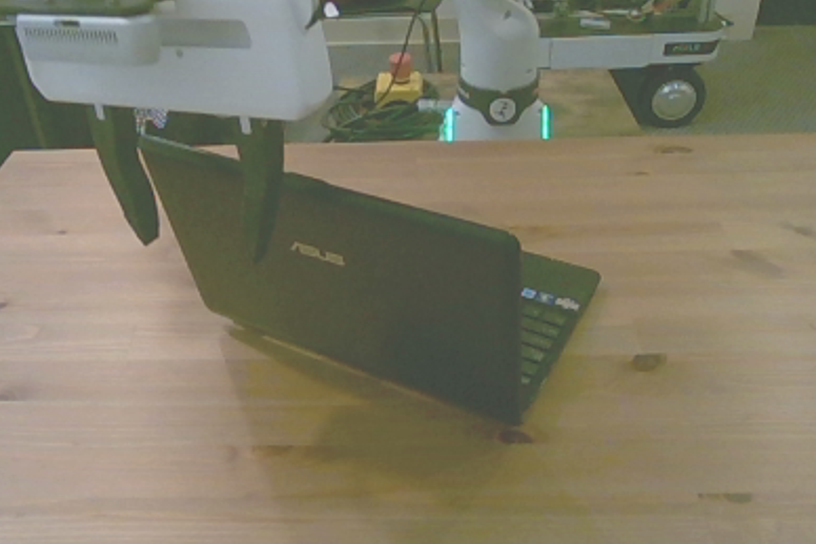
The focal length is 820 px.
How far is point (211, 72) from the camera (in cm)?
44.1
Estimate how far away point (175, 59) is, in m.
0.45
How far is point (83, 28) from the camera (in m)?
0.47
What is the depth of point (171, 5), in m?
0.43
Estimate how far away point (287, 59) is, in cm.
41.7
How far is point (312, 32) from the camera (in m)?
0.43
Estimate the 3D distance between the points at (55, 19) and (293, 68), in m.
0.16
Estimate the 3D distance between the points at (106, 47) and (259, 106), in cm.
10.3
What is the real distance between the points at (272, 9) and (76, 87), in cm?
15.2
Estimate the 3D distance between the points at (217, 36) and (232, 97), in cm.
3.3
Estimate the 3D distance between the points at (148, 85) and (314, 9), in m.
0.11
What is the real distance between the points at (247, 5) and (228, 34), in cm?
2.3
